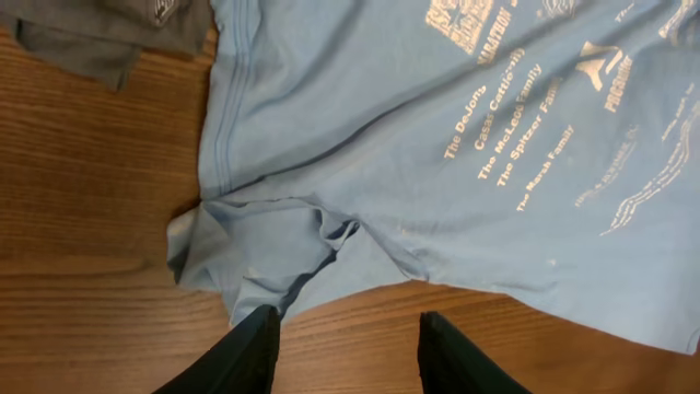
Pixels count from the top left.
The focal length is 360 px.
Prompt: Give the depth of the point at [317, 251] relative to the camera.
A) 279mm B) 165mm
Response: A)

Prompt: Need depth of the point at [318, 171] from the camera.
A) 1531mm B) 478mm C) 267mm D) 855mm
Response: C)

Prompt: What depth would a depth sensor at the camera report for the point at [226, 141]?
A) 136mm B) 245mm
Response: B)

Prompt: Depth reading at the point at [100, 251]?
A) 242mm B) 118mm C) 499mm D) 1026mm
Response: A)

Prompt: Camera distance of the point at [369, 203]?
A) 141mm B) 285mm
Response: B)

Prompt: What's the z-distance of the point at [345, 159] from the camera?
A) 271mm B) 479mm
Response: A)

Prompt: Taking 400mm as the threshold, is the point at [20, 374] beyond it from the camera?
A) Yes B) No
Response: B)

